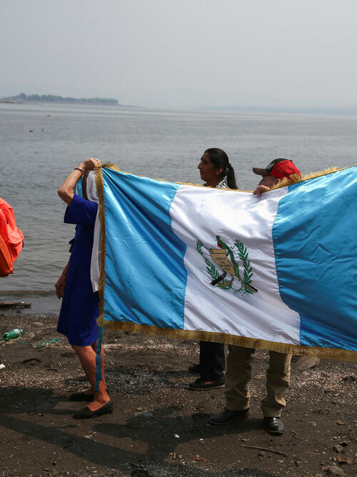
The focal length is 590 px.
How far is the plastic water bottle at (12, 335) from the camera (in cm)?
730.9
